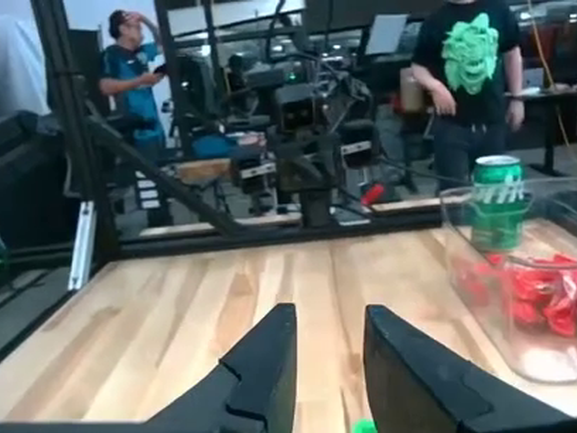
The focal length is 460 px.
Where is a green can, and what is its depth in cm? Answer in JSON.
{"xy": [498, 200], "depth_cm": 58.9}
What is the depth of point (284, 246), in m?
0.760
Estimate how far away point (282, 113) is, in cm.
57.3
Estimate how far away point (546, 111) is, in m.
4.249
